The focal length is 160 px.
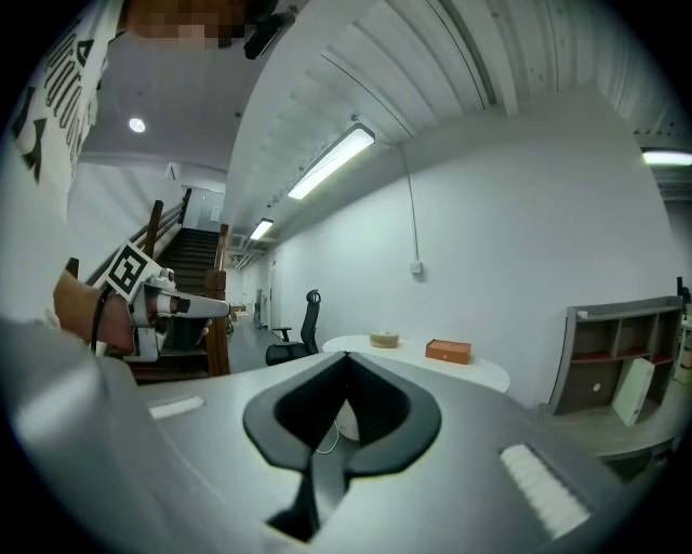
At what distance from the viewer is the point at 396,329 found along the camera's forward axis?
1.334m

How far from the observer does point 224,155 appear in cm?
378.1

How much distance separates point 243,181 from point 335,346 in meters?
2.076

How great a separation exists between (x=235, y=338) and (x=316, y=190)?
12.372 feet

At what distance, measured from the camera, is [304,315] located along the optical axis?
262.0 centimetres

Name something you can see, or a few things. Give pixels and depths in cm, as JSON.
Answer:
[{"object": "table", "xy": [476, 372], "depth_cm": 60.3}]

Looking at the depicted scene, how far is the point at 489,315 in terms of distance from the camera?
0.819 m

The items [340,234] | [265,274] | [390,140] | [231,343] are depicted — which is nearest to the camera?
[390,140]

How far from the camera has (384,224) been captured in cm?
150.2

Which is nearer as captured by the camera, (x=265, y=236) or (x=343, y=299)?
(x=343, y=299)

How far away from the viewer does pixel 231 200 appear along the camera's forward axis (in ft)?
6.559

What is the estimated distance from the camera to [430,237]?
115.9 cm

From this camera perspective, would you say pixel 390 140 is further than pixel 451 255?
Yes

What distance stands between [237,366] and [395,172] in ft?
10.905

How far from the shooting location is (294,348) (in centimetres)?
176.9

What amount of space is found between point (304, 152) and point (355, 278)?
1499mm

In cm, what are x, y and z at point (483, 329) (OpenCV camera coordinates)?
(87.4, 35.3, 83.4)

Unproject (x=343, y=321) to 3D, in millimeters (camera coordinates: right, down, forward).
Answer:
(-39, 558, 1862)
